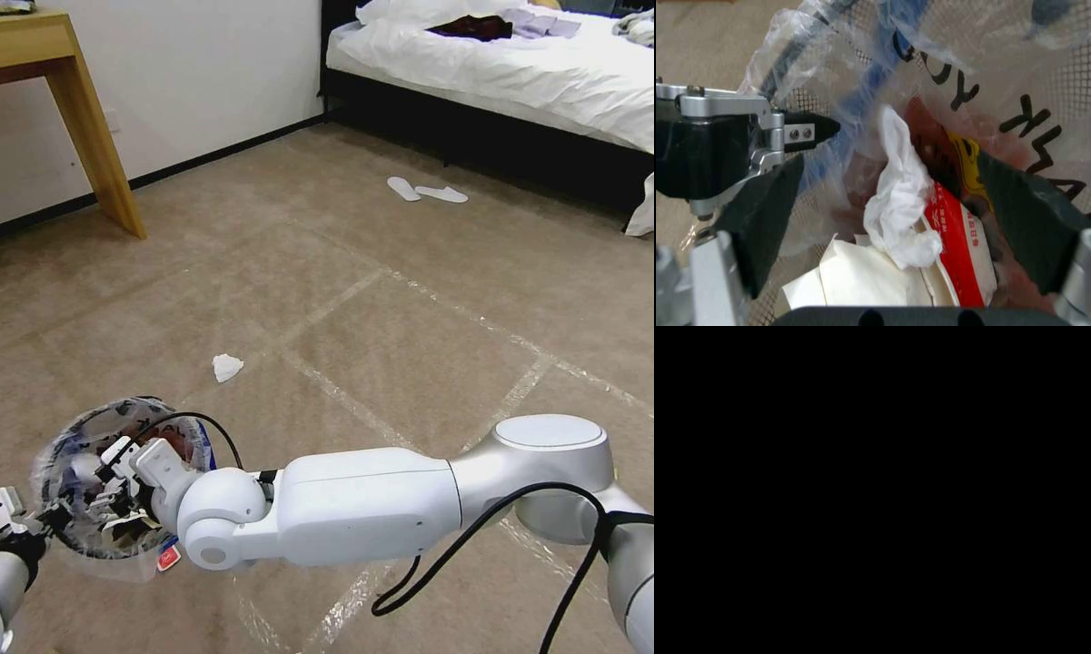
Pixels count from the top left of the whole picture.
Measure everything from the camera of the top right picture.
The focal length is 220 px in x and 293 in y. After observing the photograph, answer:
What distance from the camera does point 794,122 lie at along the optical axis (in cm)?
16.4

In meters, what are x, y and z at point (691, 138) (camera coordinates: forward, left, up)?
(0.102, 0.085, 0.009)

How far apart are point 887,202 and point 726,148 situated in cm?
13.9

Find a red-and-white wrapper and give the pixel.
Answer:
[956, 245]

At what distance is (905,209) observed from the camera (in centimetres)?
21.6

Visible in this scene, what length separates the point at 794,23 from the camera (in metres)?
0.143

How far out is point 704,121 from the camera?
0.104 m

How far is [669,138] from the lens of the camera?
10.0 centimetres

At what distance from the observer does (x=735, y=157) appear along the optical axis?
0.125 metres

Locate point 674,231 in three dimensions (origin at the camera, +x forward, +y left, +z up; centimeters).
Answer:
(54.6, 49.6, -12.5)

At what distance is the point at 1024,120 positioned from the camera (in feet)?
0.565

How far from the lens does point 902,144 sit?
0.209 metres

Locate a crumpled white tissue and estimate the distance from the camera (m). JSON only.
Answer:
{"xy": [903, 199], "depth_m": 0.216}
